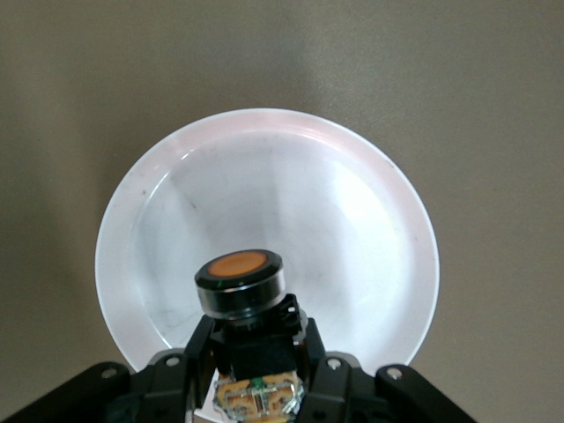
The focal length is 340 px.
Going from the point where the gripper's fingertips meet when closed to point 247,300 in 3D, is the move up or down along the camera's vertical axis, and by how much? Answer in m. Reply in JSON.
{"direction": "up", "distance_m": 0.027}

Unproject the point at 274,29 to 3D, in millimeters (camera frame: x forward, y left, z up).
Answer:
(172, 5, 93)

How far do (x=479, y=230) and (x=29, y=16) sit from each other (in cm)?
26.5

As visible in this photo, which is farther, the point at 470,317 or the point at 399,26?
the point at 470,317

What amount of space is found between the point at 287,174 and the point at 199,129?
5.0 cm

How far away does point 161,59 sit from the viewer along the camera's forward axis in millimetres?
175

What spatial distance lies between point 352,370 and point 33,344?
0.20 metres

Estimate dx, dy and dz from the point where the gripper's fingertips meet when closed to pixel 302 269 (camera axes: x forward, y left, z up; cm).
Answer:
(3.0, -2.1, 2.8)

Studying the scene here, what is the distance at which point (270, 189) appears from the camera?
0.601ft

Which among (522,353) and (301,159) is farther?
(522,353)

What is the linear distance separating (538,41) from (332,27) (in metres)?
0.10

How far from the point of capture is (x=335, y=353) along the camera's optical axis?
0.402 feet

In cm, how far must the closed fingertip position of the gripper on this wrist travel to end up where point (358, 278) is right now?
6.5

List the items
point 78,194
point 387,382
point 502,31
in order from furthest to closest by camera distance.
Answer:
point 78,194
point 502,31
point 387,382

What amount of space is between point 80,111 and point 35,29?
0.144 ft

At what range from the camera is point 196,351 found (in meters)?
0.13

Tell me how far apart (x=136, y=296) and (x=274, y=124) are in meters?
0.12

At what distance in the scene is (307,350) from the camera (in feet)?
0.42

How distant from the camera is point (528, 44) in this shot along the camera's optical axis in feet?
0.56

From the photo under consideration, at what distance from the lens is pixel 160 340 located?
20.1 centimetres

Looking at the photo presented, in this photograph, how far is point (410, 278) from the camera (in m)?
0.19

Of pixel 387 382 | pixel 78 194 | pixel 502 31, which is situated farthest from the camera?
pixel 78 194

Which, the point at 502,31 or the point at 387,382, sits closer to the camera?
the point at 387,382

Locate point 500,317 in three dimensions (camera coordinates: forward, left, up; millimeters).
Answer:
(204, -131, -63)

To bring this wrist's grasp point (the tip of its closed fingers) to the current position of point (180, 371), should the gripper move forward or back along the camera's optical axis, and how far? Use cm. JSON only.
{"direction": "back", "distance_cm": 5.1}

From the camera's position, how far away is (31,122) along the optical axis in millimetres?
183

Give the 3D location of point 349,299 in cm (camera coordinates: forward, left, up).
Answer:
(19.6, -3.8, -5.0)
